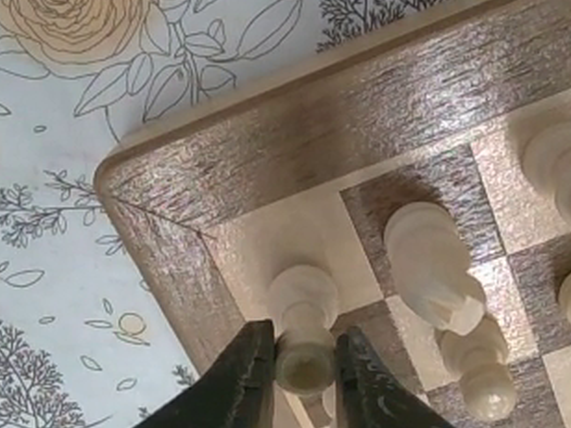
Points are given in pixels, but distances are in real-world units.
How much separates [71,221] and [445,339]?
0.103 metres

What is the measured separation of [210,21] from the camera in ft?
0.576

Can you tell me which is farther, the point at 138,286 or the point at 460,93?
the point at 138,286

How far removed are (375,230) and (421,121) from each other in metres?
0.028

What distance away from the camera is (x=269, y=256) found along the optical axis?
0.171 m

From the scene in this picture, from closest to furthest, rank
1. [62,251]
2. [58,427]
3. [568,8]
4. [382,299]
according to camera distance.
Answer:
[568,8], [382,299], [62,251], [58,427]

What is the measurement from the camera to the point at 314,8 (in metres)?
0.173

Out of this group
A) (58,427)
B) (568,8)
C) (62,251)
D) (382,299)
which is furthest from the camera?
(58,427)

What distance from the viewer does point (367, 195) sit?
0.164 m

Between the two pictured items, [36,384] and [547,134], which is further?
[36,384]

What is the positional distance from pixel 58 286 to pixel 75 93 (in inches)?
2.19

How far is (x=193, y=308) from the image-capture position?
17.7cm

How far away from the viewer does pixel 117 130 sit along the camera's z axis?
0.187m

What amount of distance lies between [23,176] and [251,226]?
6.7 cm

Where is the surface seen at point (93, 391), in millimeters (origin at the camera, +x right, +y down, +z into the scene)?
(-58, 54, 218)

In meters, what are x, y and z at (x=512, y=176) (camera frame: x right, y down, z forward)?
(0.051, -0.008, 0.161)

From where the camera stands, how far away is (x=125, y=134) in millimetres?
187

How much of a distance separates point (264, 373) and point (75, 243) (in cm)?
9.6

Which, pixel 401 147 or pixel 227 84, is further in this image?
pixel 227 84

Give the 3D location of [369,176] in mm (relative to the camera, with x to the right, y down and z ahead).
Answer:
(19, -8, 163)

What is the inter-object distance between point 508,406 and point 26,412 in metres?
0.147

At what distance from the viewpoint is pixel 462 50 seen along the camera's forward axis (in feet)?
0.497

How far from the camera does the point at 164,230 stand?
0.556ft
